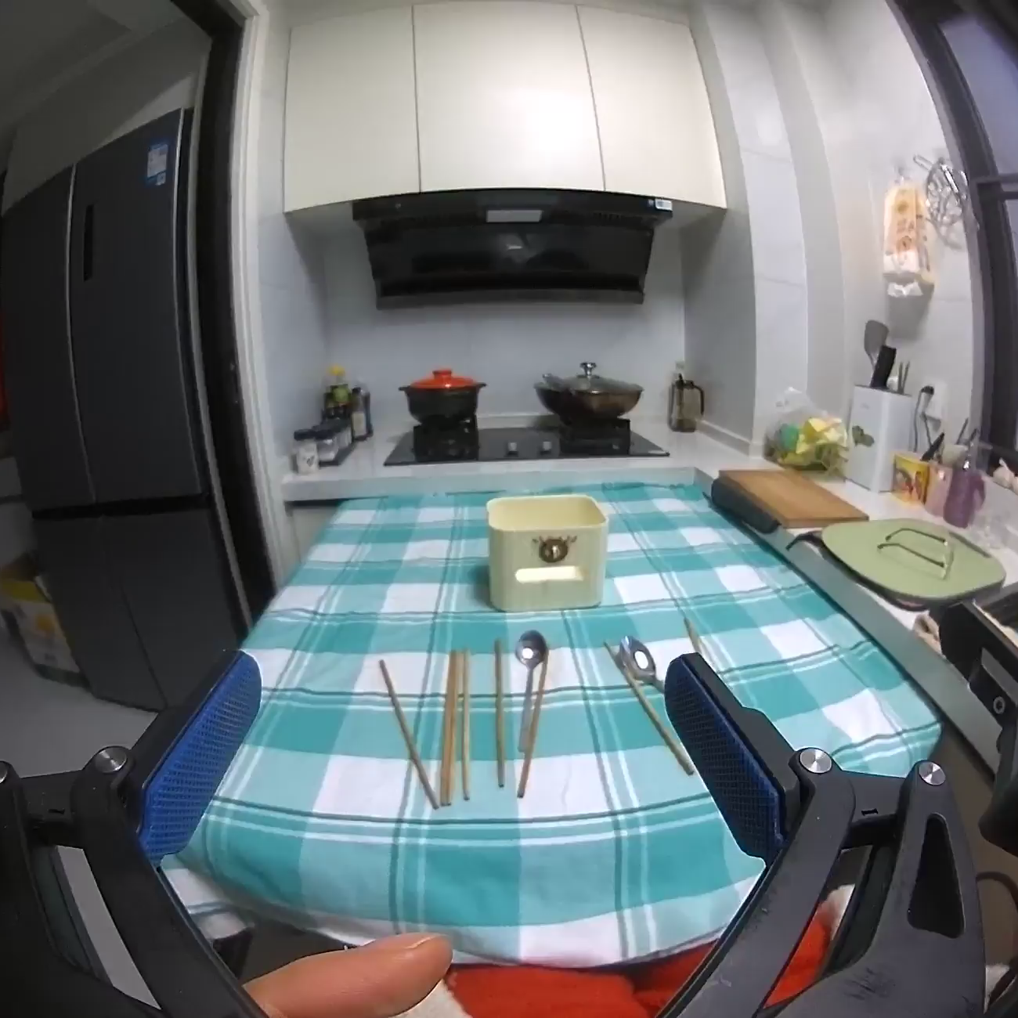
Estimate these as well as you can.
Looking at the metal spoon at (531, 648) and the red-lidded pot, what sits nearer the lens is the metal spoon.
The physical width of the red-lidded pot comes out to 21.5cm.
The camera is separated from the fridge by 117.0cm.
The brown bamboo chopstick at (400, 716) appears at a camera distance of 47.0cm.
